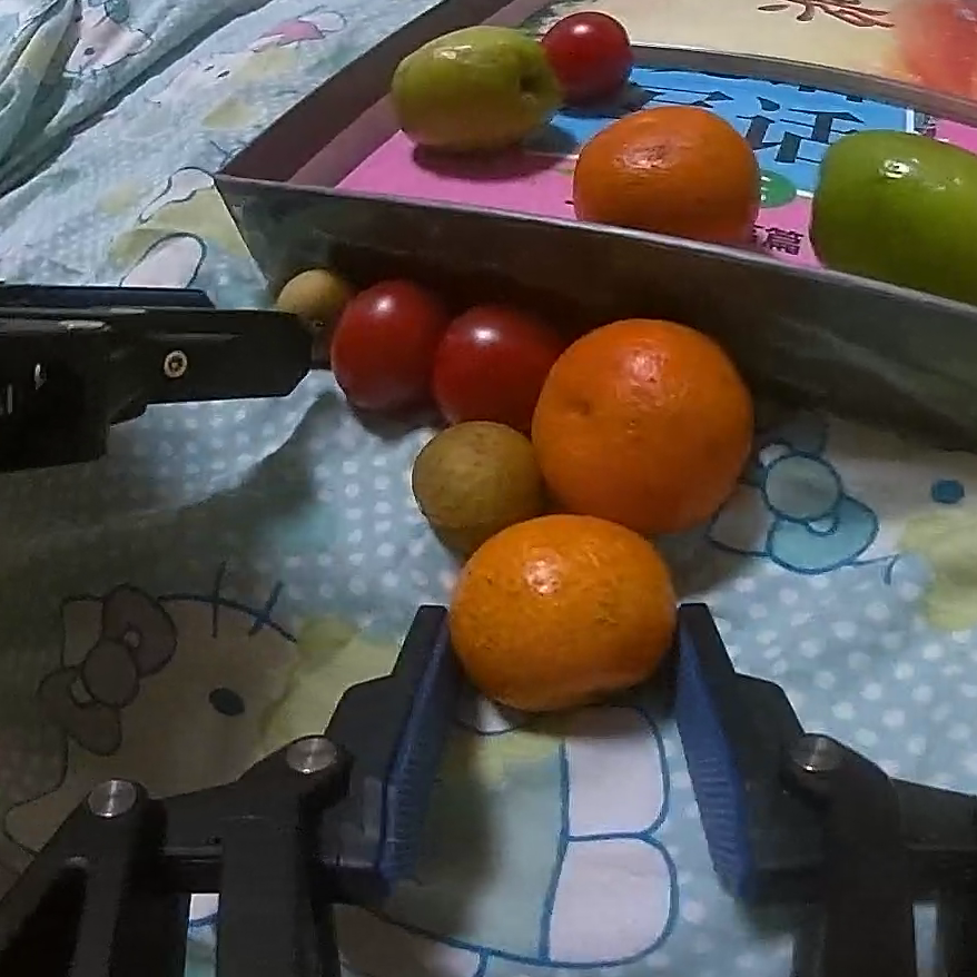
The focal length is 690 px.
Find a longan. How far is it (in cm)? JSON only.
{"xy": [481, 483], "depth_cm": 12.4}
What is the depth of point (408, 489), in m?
0.138
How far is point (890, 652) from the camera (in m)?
0.105
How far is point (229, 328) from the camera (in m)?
0.121
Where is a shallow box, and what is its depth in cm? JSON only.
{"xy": [574, 248], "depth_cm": 12.1}
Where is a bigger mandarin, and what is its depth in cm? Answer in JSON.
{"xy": [643, 426], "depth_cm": 11.2}
